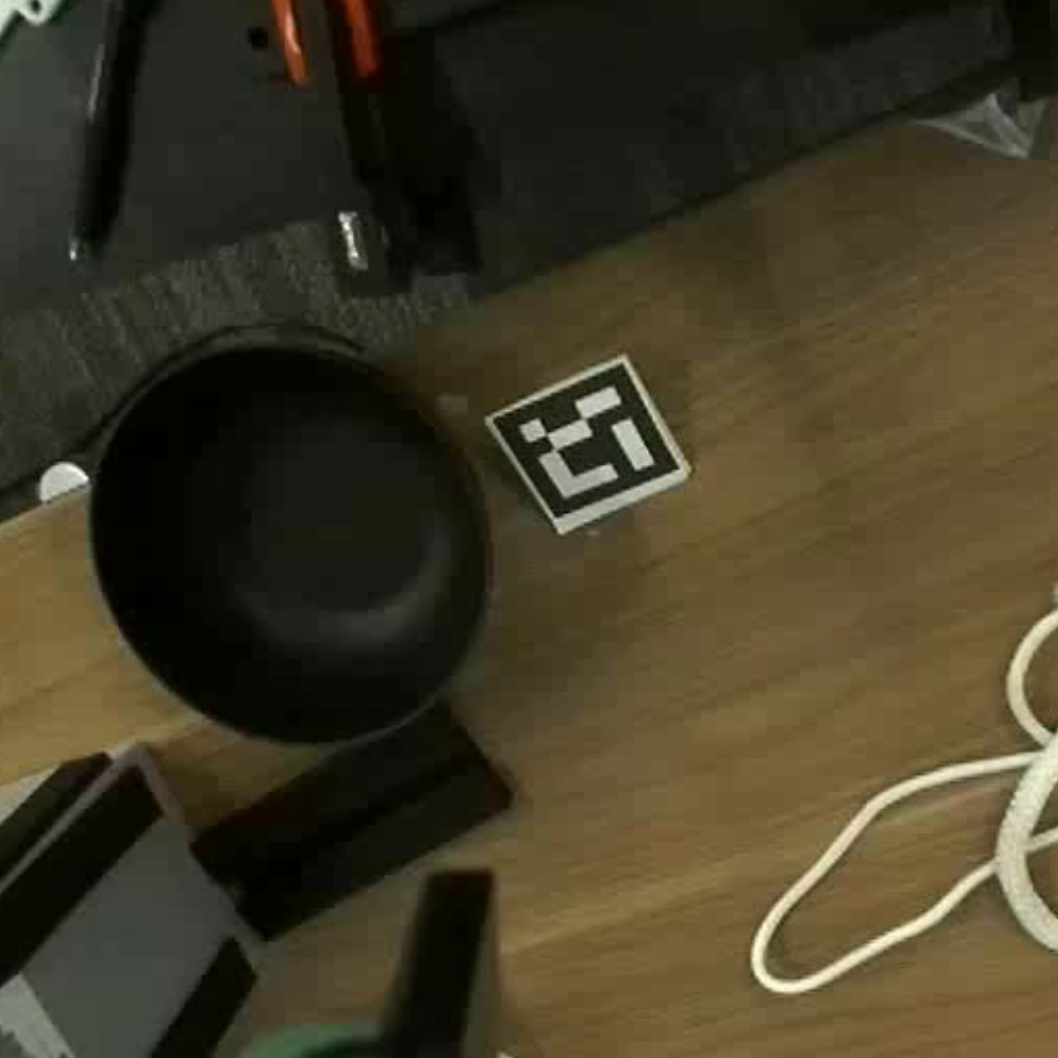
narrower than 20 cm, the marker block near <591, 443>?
Yep

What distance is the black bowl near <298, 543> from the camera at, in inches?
27.6 in

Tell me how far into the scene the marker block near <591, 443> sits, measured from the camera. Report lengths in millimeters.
651 mm

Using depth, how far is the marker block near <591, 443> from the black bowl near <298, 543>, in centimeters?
14.9 cm

